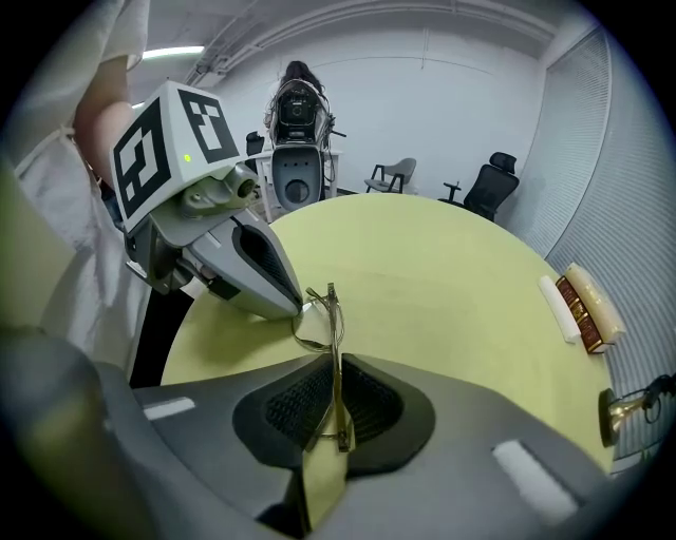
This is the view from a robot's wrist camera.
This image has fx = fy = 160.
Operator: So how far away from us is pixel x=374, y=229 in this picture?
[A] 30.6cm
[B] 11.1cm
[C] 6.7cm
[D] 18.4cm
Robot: [A]
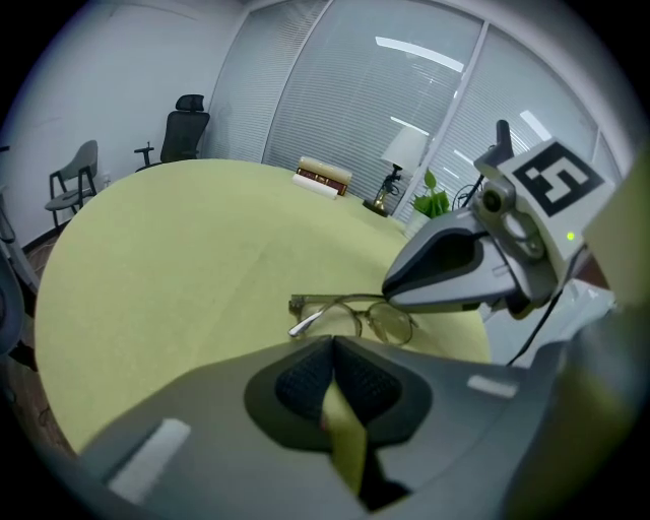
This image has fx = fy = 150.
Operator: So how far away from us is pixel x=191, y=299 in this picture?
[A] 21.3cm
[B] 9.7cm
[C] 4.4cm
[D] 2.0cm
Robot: [B]
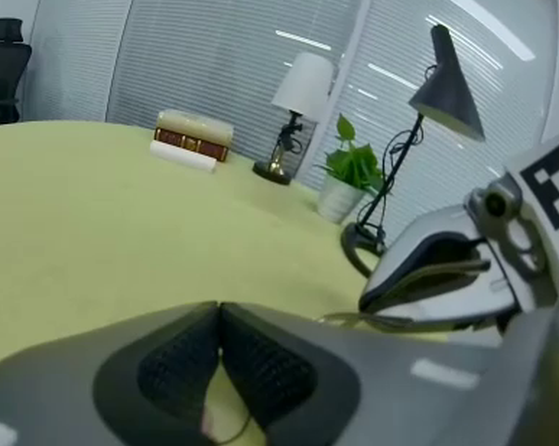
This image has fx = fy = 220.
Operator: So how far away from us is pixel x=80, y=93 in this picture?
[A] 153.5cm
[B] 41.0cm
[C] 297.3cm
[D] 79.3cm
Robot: [D]
